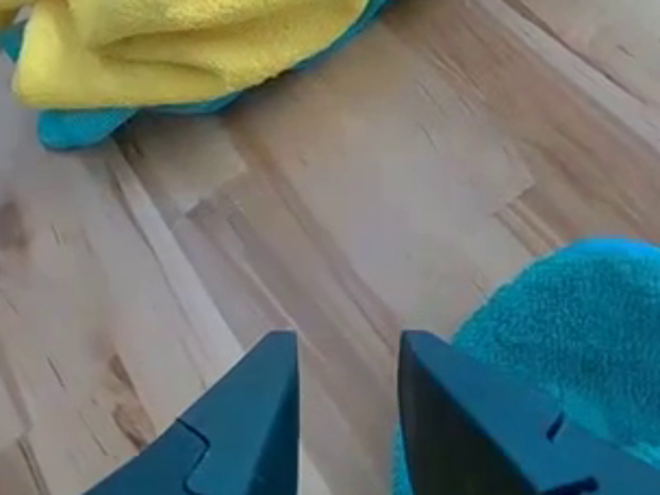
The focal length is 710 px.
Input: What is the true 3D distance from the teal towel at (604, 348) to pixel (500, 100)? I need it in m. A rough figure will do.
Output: I get 0.11 m.
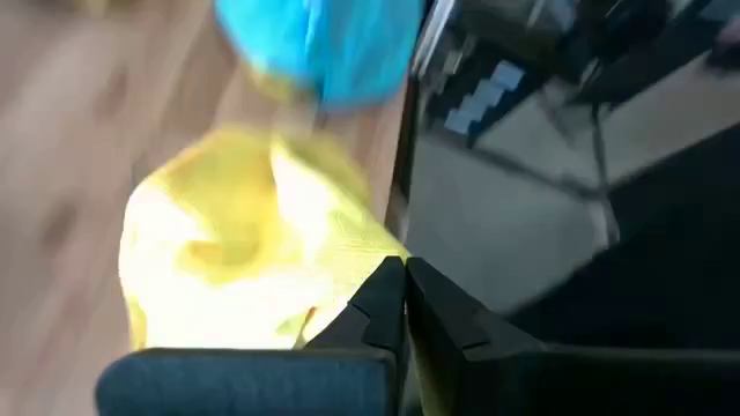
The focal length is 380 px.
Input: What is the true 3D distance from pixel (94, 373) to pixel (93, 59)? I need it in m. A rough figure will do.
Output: I get 0.25 m.
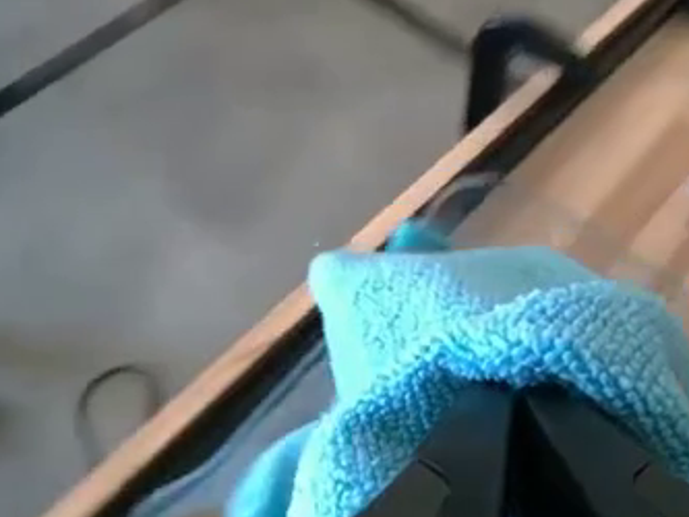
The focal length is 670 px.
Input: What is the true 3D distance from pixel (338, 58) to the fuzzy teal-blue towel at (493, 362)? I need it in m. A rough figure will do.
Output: I get 1.69 m.
